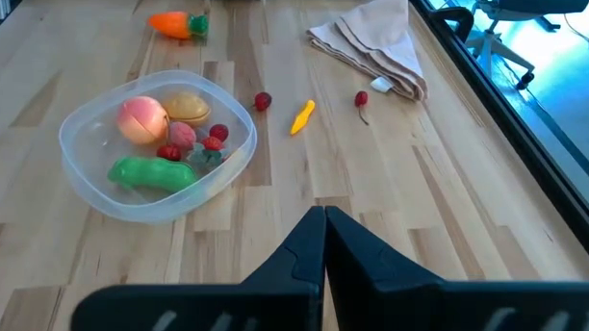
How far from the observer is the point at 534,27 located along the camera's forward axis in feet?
8.093

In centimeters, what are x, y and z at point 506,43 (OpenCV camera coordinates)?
(154.4, -88.6, 225.3)

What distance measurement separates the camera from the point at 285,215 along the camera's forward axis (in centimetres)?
31.6

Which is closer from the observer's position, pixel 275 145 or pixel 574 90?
pixel 275 145

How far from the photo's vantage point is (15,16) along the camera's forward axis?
0.501 meters

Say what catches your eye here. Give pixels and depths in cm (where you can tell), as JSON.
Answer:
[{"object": "beige cloth napkin", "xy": [378, 44], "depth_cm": 50.2}, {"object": "orange carrot", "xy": [176, 22], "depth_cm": 47.2}, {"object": "clear round tupperware", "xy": [157, 144]}]

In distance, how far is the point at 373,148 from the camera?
38.0 cm

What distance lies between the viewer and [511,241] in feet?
1.036

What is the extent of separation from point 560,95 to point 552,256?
7.253 feet

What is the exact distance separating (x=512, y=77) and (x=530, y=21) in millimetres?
915

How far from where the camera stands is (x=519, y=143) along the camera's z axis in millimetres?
390

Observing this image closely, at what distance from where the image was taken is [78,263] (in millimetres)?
273

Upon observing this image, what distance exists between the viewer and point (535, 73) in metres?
2.068

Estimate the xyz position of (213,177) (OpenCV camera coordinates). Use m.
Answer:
(-0.076, 0.011, 0.293)

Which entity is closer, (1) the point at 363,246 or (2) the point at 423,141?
(1) the point at 363,246

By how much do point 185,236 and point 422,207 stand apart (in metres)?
0.243

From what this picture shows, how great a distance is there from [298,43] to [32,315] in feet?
1.522

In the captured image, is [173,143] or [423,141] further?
[423,141]
